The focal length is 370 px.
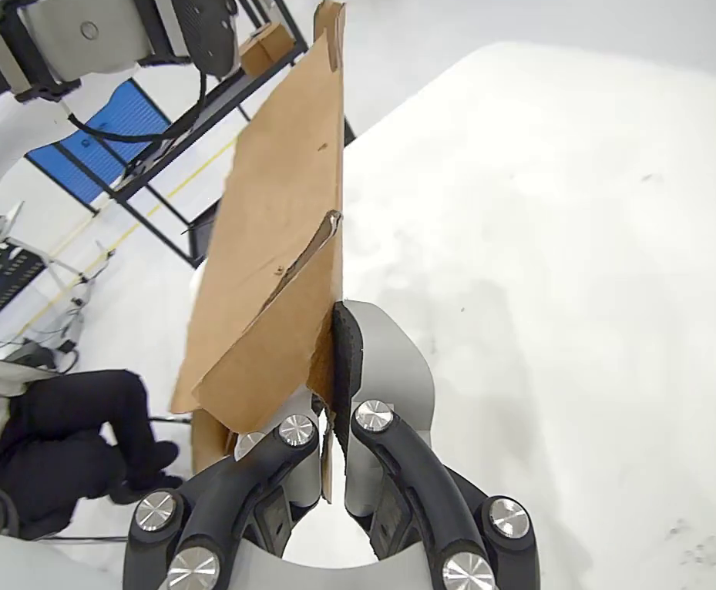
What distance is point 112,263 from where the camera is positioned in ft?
9.701

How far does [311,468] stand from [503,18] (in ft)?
8.866

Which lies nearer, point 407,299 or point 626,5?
point 407,299

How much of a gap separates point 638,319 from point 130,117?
4.234 m

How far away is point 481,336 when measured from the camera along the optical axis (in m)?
0.288

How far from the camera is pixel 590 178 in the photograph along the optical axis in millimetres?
329

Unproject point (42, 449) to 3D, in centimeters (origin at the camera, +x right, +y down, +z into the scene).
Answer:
(-73.8, 35.8, 79.1)

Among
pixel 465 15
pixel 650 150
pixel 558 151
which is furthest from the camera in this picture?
pixel 465 15

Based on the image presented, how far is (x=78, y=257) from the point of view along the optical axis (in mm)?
3408

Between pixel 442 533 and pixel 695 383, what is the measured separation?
228 millimetres

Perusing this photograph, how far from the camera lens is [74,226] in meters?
3.747

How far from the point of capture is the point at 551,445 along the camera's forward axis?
22.0 centimetres

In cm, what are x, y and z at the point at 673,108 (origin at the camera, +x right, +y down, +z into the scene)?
(27.9, -16.5, 32.8)

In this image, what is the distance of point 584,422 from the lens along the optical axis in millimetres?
219

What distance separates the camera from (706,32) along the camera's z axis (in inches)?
52.79

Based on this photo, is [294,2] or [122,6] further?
[294,2]

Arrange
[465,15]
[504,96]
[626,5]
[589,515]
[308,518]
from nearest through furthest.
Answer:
[589,515] → [308,518] → [504,96] → [626,5] → [465,15]

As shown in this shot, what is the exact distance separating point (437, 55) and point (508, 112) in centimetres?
214.3

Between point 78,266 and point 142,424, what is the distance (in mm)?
3071

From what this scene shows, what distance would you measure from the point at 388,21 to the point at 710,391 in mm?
3568

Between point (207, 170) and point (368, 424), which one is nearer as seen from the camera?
point (368, 424)

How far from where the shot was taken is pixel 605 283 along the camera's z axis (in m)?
0.266

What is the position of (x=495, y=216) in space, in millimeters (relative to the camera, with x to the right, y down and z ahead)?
(126, -72, 358)
